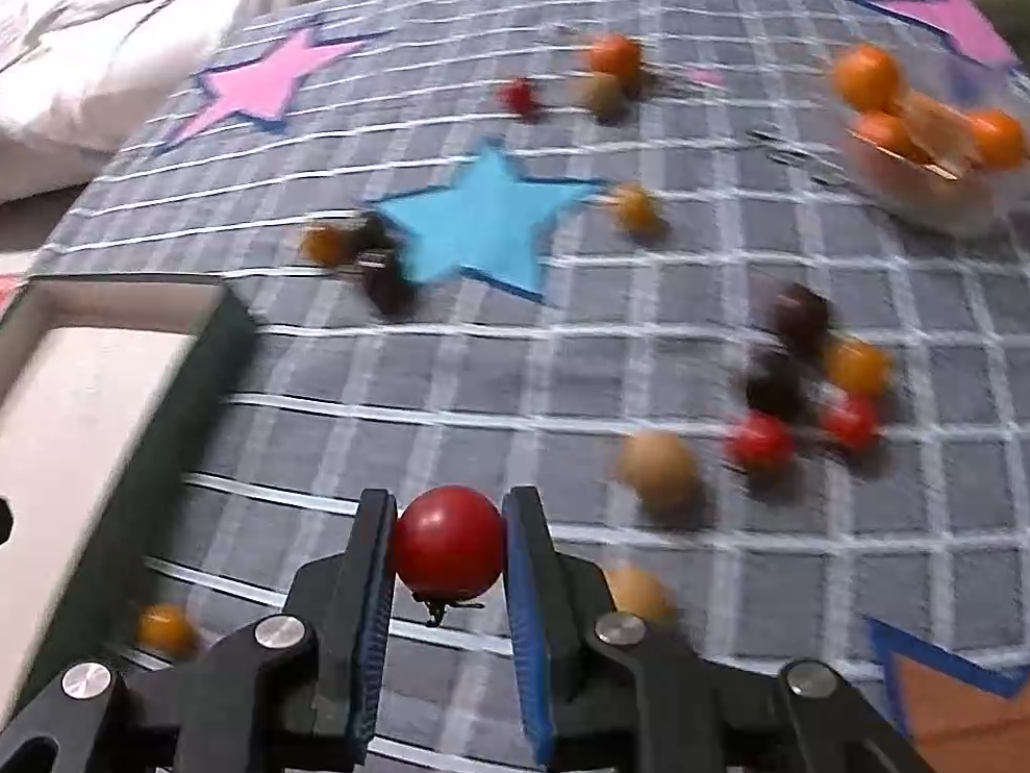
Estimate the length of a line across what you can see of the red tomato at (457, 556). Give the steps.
Actual size ≈ 2.0 cm
Edge pixels: (413, 500), (486, 591)
Apparent size = sqrt((486 - 413)^2 + (591 - 500)^2) = 117 px
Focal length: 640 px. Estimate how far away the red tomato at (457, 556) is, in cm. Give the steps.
Distance from the camera = focal length * actual size / apparent size = 640 * 2.0 / 117 = 10.9 cm
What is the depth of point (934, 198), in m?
0.215
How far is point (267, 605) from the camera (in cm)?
22.8
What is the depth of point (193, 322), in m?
0.335
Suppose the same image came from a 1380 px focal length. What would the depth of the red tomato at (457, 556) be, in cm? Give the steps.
Distance from the camera = focal length * actual size / apparent size = 1380 * 2.0 / 117 = 23.6 cm
